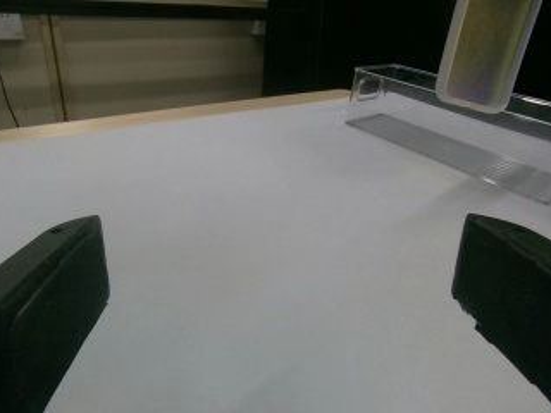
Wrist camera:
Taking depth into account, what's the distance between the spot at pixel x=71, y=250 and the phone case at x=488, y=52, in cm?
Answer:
~36.9 cm
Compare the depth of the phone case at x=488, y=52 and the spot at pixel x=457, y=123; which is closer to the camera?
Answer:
The phone case at x=488, y=52 is nearer.
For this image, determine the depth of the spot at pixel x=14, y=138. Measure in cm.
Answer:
Around 40.2 cm.
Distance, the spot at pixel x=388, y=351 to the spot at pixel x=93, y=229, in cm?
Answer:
17.2 cm
